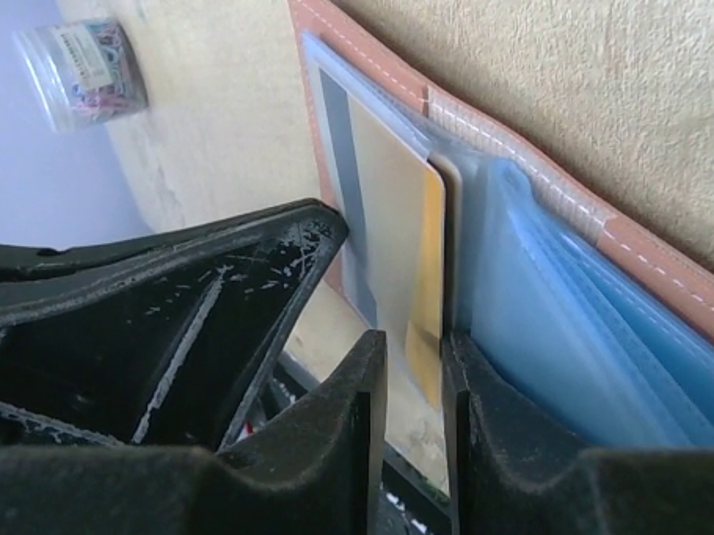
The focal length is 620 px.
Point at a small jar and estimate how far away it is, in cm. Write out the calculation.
Pixel: (82, 65)
Endpoints: (35, 86), (132, 54)
Apparent span = √((132 - 35)² + (86 - 54)²) = 102 px
True span ≈ 5.6 cm
Depth = focal length · true span / apparent span = 620 · 5.6 / 102 = 34.0 cm
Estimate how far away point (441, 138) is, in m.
0.116
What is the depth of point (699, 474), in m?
0.033
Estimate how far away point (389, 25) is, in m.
0.132
